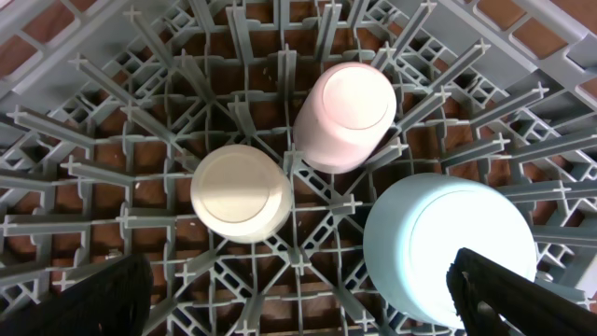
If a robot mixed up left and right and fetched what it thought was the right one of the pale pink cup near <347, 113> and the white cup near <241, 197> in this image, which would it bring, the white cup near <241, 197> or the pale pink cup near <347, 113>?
the white cup
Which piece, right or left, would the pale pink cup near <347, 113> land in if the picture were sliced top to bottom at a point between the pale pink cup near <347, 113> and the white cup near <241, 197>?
right
